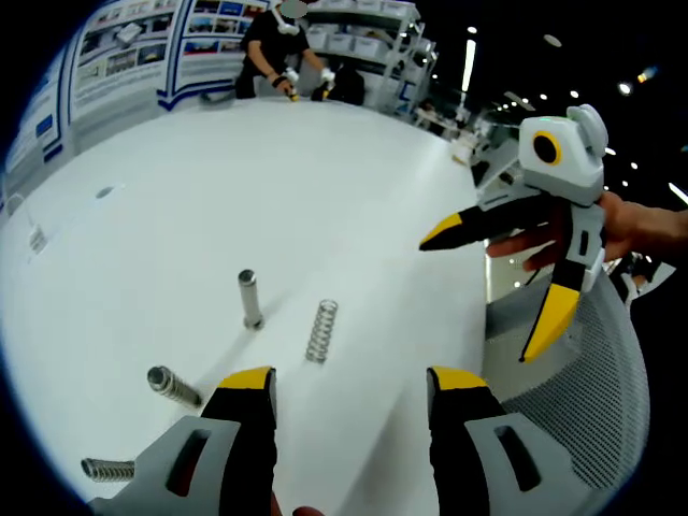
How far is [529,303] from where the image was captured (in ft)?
0.673

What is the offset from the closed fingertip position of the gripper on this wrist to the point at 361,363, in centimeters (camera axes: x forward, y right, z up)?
(5.0, 0.7, -1.9)

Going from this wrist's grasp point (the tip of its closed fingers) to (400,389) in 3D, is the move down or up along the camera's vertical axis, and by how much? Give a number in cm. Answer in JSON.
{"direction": "down", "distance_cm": 4.0}

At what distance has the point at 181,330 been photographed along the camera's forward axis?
0.138 m

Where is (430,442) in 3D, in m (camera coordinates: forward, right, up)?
(0.126, 0.063, -0.136)

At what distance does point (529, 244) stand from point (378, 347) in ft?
0.560

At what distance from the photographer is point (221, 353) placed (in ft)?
0.458

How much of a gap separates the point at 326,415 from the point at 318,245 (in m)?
0.168

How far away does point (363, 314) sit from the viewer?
0.198 m

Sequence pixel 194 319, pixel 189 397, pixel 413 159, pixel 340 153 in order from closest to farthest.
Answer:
1. pixel 189 397
2. pixel 194 319
3. pixel 340 153
4. pixel 413 159

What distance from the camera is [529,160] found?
0.128 m

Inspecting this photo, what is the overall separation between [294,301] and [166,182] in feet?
0.974

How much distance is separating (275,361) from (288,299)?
57mm

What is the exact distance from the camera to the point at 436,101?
4.307 metres

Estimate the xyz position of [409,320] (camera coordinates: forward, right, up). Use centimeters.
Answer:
(20.5, 5.8, -5.4)

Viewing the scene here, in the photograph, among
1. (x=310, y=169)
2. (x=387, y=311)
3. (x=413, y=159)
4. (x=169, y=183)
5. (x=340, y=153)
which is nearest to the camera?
(x=387, y=311)

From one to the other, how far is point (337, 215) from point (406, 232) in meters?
0.099

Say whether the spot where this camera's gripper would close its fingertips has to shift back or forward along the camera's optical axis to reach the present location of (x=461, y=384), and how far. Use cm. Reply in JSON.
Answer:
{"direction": "back", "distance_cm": 3.2}

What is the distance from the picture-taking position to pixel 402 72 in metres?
2.119

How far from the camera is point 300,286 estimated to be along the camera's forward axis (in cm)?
20.2

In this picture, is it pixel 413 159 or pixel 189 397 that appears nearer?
pixel 189 397

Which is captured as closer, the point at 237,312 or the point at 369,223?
the point at 237,312

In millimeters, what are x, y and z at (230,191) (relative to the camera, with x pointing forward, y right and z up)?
(275, -162, 99)

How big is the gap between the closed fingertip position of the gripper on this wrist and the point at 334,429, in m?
0.056

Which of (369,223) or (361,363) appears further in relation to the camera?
(369,223)

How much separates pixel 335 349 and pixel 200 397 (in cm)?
11.0

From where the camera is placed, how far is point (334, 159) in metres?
0.437
